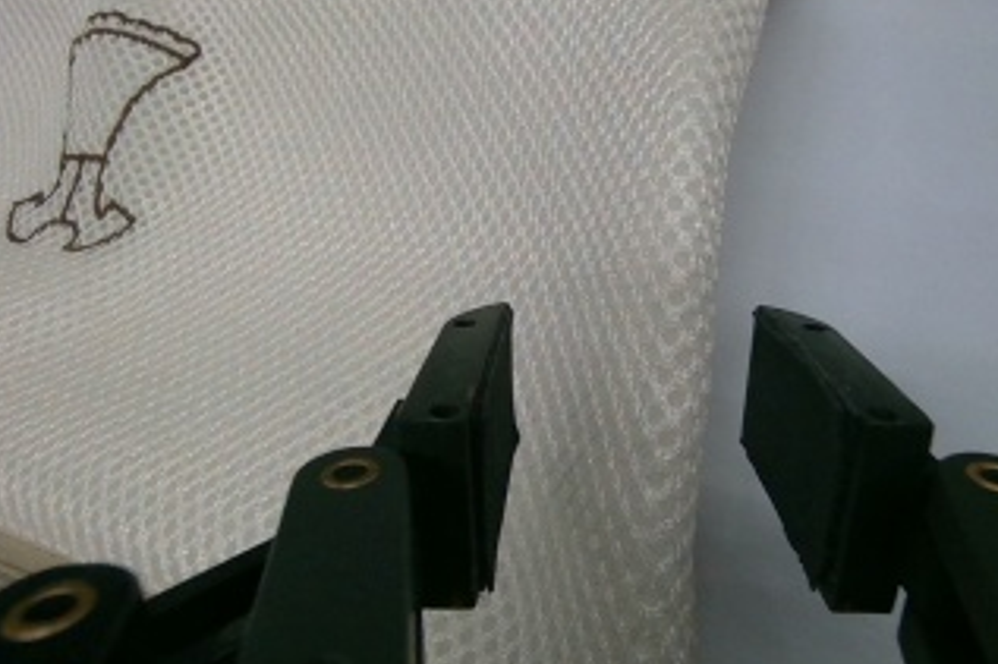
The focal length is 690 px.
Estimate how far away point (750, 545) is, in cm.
12.6
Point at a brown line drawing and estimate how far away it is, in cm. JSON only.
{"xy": [73, 206], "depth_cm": 19.8}
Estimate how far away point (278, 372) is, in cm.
16.1
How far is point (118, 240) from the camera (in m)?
0.19
